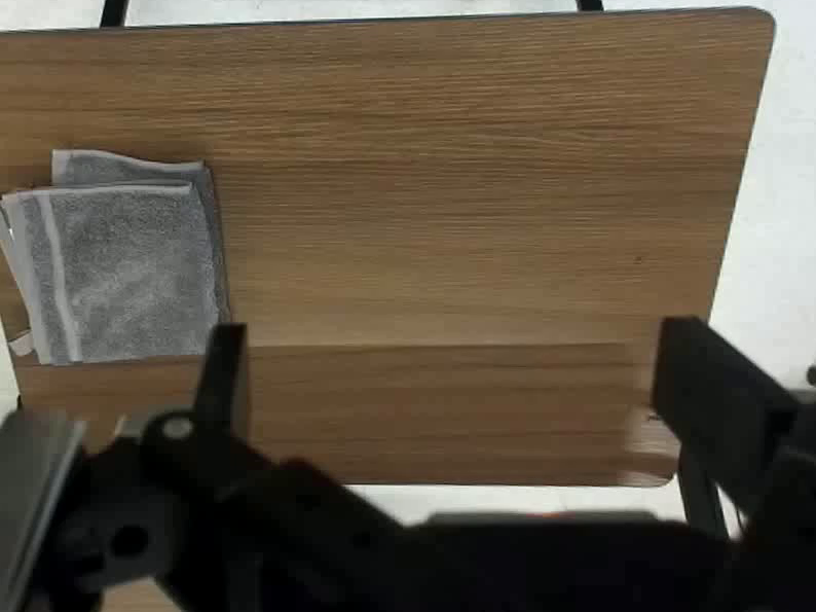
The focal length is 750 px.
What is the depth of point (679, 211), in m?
0.598
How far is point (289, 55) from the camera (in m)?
0.546
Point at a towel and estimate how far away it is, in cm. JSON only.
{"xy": [134, 268], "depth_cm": 60.3}
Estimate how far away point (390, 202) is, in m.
0.605
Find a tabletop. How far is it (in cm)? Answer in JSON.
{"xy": [473, 182], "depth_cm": 59.2}
